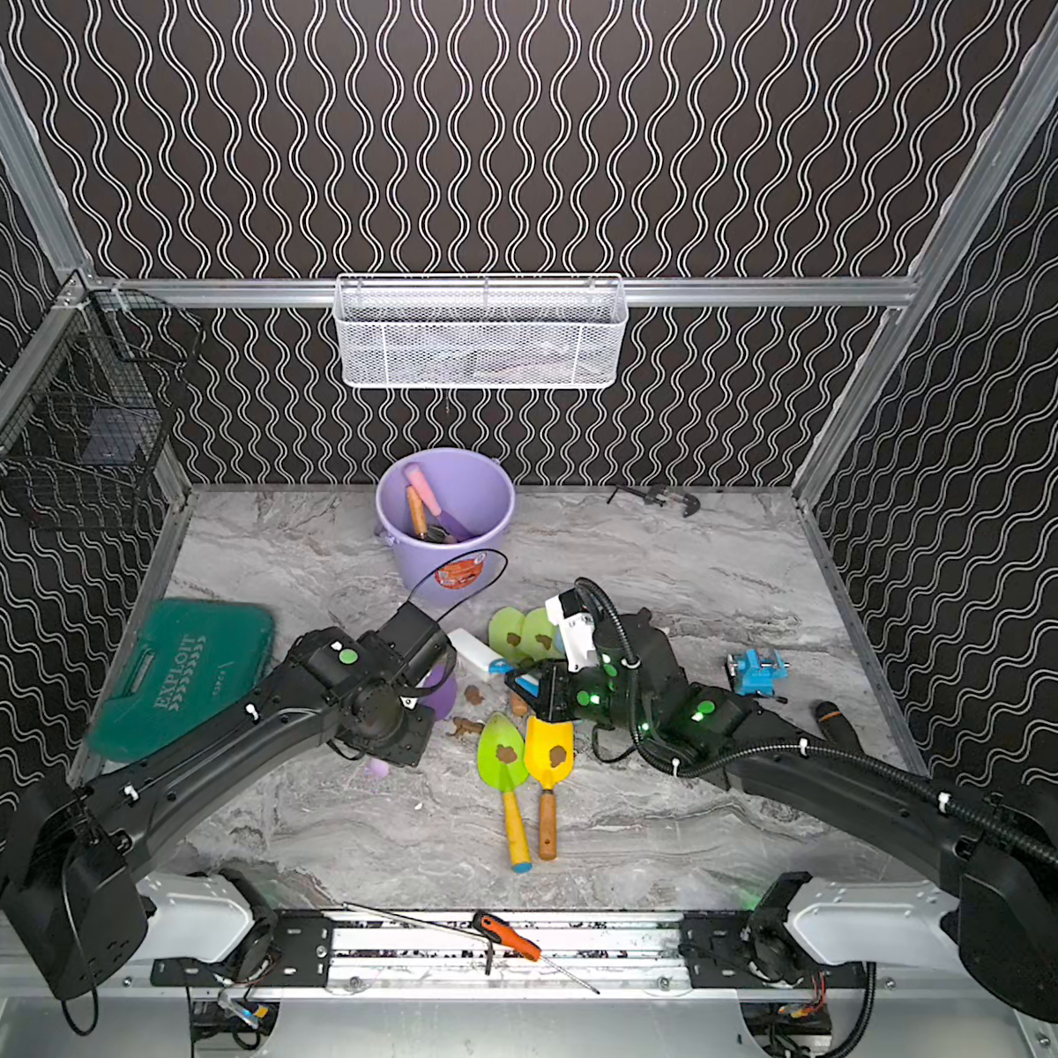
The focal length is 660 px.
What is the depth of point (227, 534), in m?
1.158
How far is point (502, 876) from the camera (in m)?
0.818
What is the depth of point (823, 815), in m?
0.517
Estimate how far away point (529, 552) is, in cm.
115.0
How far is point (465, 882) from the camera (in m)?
0.809
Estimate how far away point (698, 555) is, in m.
1.147
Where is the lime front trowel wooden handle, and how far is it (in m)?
(418, 510), 1.041 m
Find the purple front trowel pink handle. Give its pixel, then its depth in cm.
(454, 527), 112.8 cm
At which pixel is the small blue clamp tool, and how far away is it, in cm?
(759, 675), 94.4 cm
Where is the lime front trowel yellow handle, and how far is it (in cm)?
(501, 755), 90.9 cm
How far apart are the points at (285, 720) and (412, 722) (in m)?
0.229
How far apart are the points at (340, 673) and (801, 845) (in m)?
0.670
